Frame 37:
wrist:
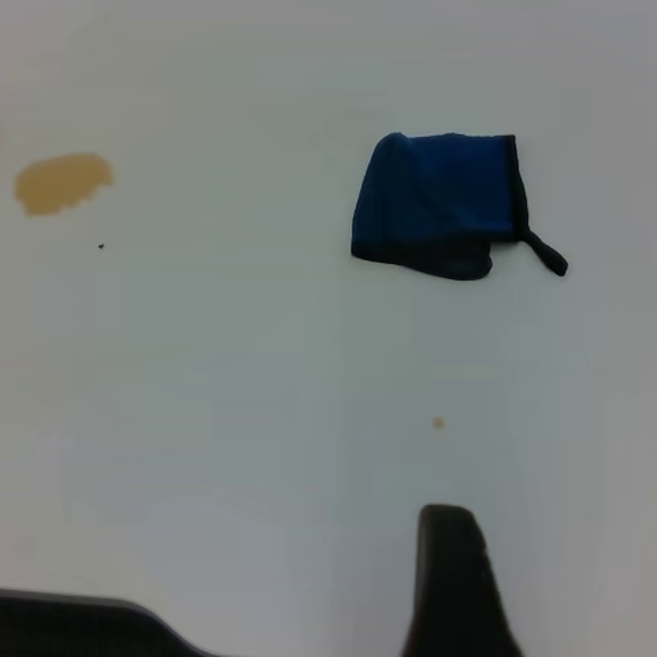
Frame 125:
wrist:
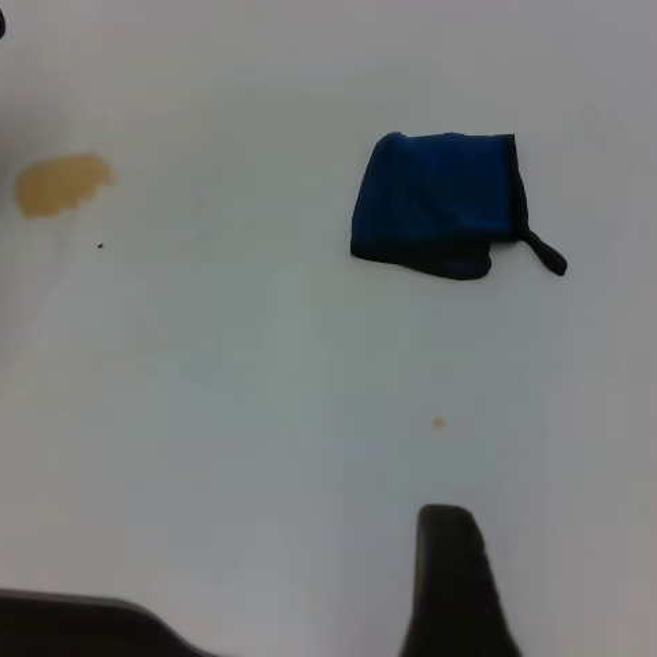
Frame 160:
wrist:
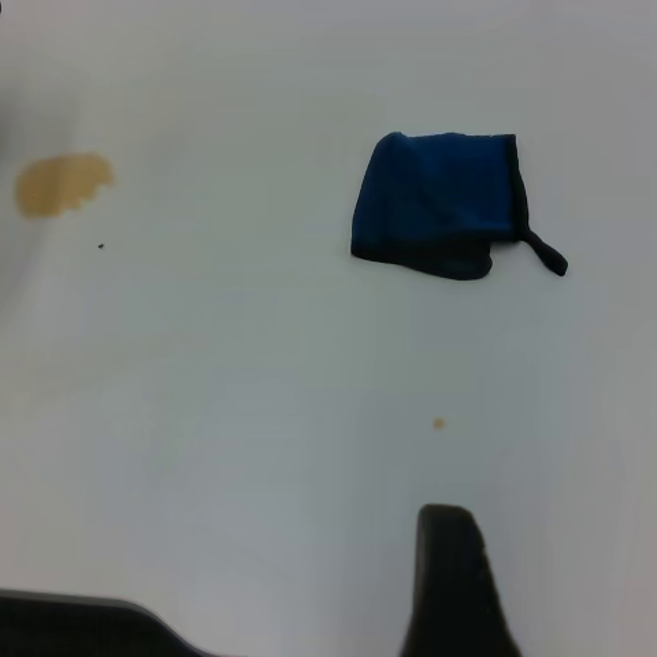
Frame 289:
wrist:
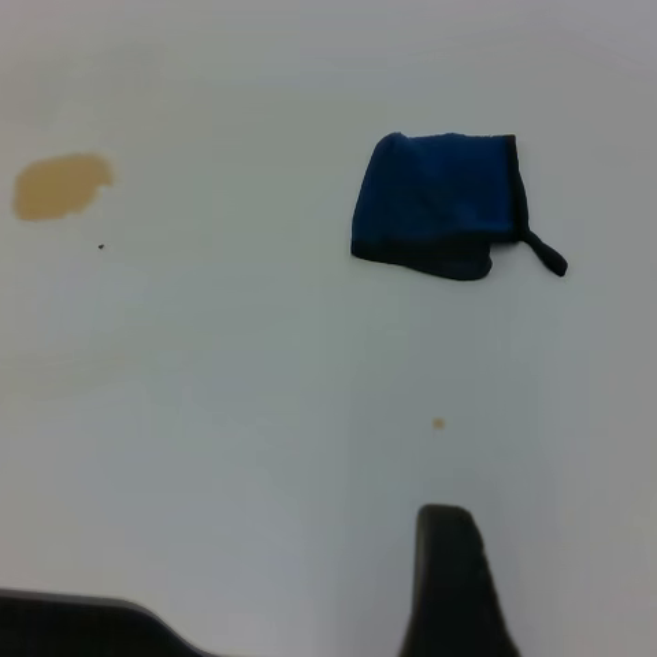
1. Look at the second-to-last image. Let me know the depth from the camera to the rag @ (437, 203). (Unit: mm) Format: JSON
{"result_mm": 600}
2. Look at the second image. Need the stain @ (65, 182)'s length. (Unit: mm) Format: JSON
{"result_mm": 73}
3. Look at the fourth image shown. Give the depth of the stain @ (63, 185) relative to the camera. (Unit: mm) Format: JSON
{"result_mm": 623}
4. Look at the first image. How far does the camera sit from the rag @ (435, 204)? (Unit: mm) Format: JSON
{"result_mm": 599}
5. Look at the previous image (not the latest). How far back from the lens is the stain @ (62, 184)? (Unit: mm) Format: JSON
{"result_mm": 623}
